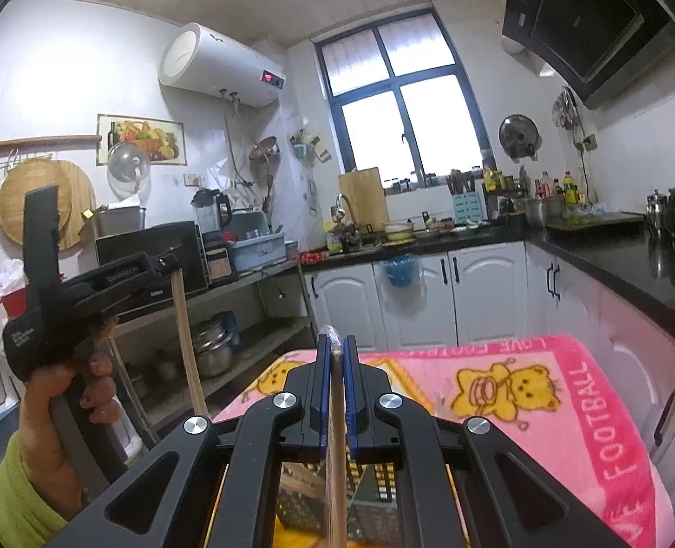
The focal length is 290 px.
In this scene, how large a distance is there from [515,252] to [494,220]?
0.41 meters

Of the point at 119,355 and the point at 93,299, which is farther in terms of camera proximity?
the point at 119,355

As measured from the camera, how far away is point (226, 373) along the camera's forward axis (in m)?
1.10

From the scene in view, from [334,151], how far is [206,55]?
122.2 centimetres

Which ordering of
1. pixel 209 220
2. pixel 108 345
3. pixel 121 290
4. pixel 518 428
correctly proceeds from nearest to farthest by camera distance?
pixel 121 290
pixel 518 428
pixel 108 345
pixel 209 220

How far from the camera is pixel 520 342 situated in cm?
57.4

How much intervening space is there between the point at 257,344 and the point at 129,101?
153.1 cm

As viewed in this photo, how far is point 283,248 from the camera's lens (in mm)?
1640

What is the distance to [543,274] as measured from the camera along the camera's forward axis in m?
0.94

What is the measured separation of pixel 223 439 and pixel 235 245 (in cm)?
133.1

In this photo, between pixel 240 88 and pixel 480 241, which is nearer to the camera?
pixel 480 241

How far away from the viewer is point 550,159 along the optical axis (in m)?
1.39

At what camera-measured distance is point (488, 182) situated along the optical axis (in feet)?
5.16

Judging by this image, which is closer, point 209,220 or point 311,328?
point 209,220

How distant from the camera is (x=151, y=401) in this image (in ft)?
2.83

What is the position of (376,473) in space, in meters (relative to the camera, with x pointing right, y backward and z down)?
(0.044, -0.258, 0.221)

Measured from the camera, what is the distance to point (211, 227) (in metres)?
1.21

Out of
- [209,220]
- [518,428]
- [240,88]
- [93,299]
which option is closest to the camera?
[93,299]

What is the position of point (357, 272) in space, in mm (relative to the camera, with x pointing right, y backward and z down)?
(108, -1579, -7)

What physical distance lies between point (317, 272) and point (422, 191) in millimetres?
934

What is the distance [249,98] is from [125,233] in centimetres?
142.0

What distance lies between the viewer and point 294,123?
1980 mm

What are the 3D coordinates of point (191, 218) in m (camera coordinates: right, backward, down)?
(-0.816, -1.425, -0.310)
